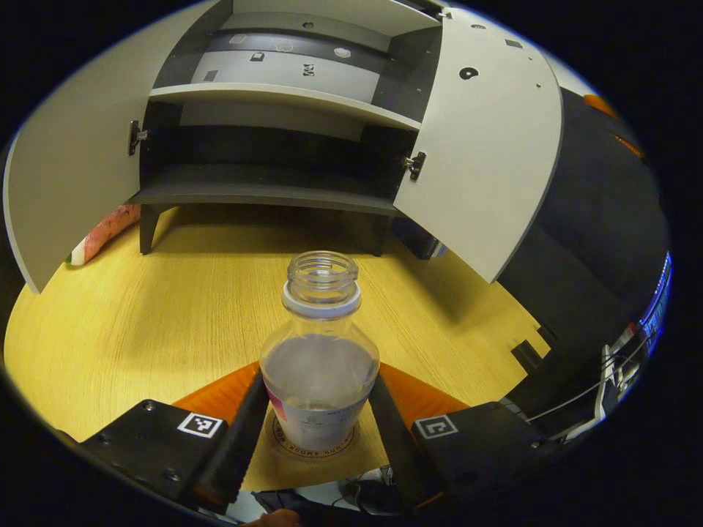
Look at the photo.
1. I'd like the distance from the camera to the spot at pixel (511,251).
approx. 204 millimeters
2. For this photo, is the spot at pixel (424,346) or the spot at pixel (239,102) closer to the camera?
the spot at pixel (424,346)
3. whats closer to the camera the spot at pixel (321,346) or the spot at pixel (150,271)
the spot at pixel (321,346)
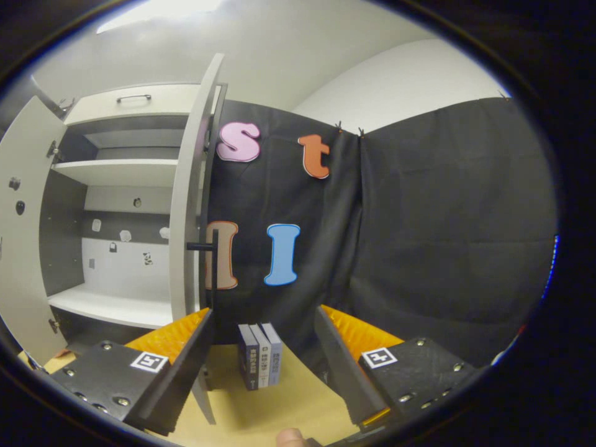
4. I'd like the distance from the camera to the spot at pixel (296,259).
approx. 827 millimeters
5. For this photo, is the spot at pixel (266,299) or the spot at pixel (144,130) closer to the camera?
the spot at pixel (144,130)
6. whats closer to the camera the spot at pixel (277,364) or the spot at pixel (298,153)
the spot at pixel (277,364)
